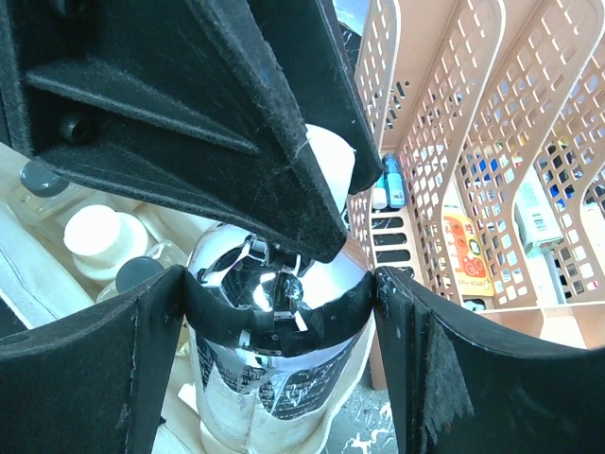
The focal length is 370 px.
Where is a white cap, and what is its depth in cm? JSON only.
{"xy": [104, 238], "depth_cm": 31.5}
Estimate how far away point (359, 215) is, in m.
0.44
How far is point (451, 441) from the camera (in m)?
0.08
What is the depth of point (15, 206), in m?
0.32
